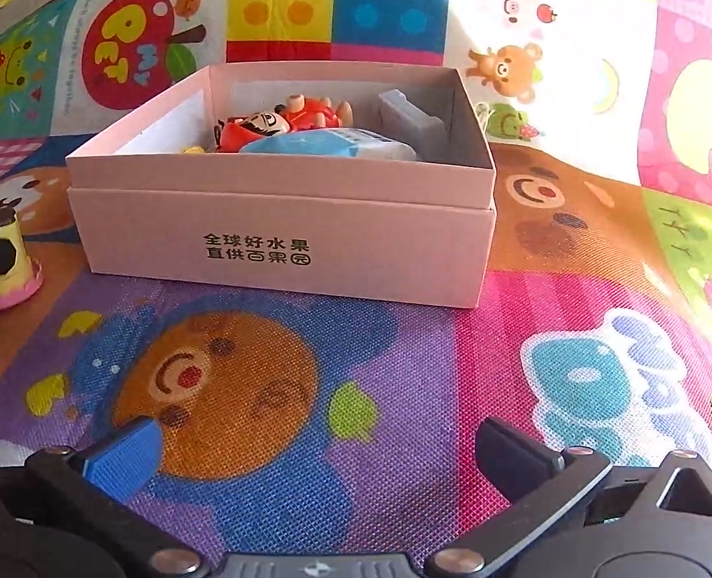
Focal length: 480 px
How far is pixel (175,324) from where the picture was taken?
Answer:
20.6 centimeters
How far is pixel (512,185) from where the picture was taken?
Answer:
31.5 centimeters
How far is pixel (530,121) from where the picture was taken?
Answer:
40.2 centimeters
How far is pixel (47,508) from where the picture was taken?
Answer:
6.7 centimeters
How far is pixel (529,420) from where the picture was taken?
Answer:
16.6 centimeters
